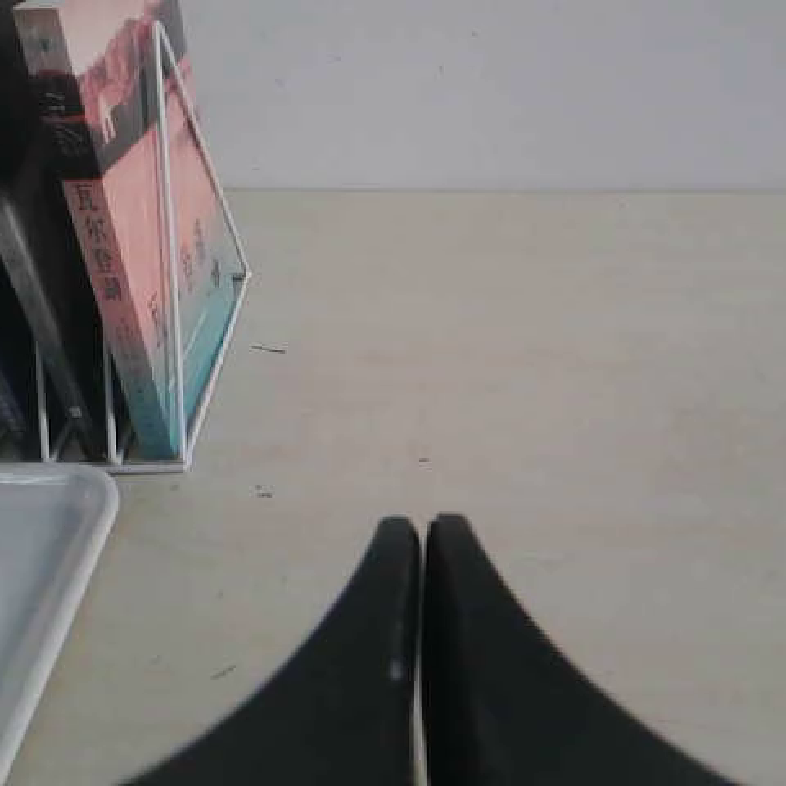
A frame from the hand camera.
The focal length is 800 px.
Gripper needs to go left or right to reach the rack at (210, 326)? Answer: Looks like left.
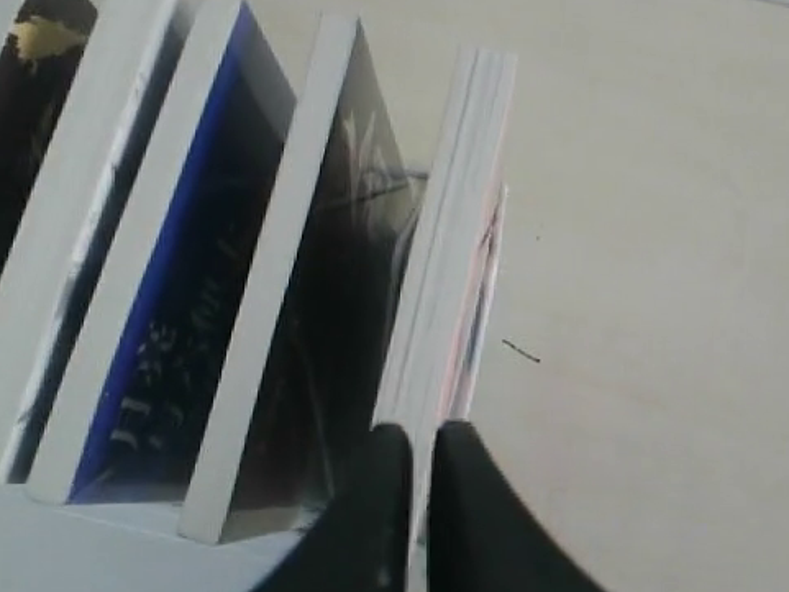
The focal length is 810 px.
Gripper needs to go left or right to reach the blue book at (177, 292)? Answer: Looks like left.
